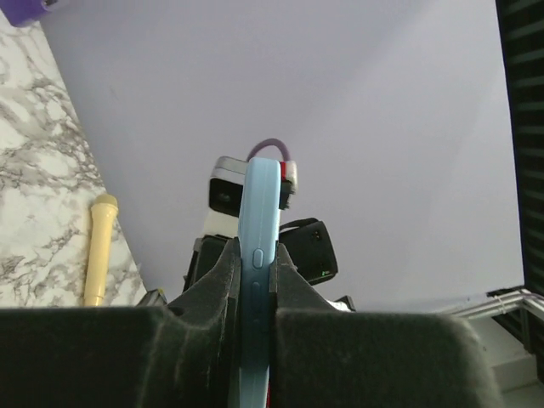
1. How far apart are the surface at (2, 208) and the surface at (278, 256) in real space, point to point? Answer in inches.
20
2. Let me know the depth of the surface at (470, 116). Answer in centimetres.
78
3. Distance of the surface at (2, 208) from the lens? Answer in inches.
18
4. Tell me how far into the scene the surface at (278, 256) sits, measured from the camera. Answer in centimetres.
12
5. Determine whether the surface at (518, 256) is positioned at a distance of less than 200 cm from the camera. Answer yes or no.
yes
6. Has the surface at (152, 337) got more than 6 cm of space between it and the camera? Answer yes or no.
no
